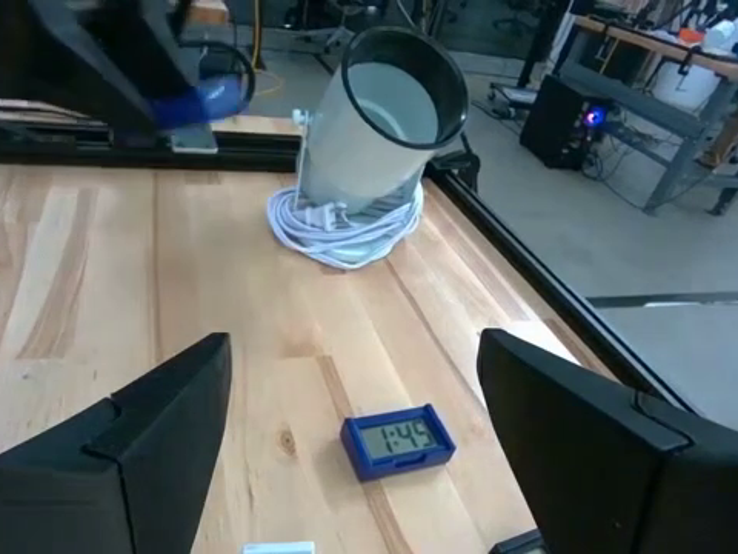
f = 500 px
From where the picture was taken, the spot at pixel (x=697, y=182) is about 3204 millimetres away.
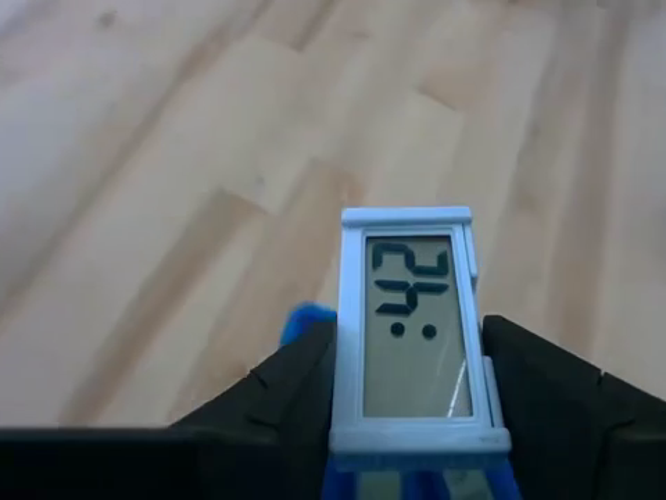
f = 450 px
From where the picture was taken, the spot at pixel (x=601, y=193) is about 319 millimetres away.
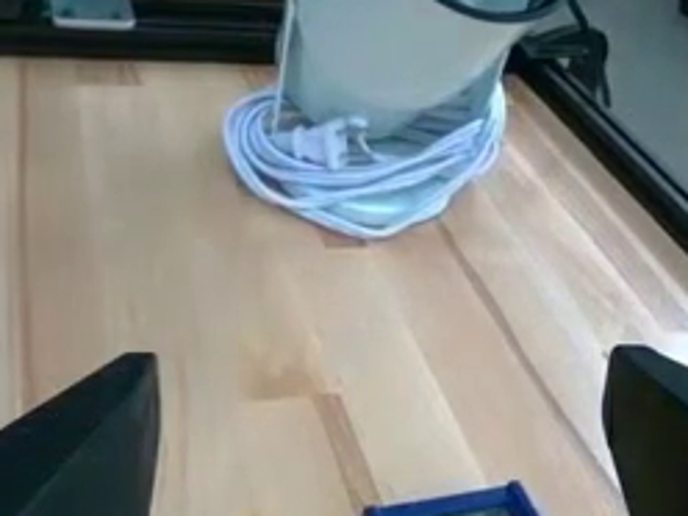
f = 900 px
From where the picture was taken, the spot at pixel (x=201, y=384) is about 360 millimetres away.
